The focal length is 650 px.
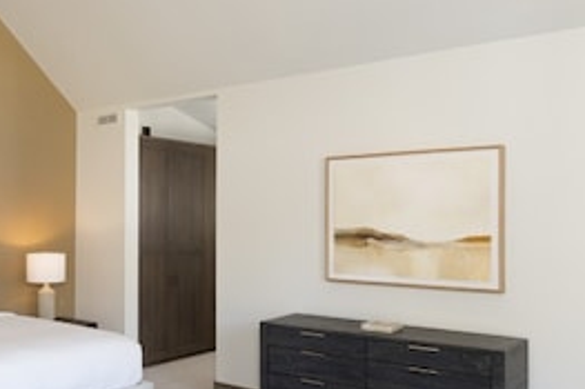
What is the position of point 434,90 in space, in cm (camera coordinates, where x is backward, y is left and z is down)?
(-419, -84, -63)

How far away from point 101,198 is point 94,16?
65.1 inches

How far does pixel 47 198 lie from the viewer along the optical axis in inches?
220

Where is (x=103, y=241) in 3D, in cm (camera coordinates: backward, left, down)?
(-564, 171, 42)

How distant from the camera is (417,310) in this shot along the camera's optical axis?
420 centimetres

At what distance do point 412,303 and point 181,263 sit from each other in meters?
2.79

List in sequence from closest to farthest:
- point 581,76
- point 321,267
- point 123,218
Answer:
1. point 581,76
2. point 321,267
3. point 123,218

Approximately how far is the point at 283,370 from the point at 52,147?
3.02 m

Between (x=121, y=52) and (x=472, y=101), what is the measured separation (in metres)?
2.64

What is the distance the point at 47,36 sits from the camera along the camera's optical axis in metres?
5.18

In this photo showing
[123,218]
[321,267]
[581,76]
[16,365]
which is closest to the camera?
[16,365]

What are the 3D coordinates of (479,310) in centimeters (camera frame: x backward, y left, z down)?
(-399, -106, 68)

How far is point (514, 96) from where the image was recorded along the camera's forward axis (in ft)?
12.9

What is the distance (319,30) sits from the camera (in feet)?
14.0

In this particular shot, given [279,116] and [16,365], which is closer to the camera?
[16,365]

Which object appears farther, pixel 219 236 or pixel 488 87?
pixel 219 236

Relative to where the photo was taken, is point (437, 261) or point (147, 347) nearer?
point (437, 261)

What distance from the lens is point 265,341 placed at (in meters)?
4.21

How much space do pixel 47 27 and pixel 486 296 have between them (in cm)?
382

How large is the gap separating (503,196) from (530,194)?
138 mm

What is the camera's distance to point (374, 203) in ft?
14.2

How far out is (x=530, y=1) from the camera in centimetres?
371

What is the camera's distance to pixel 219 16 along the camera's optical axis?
14.4 ft
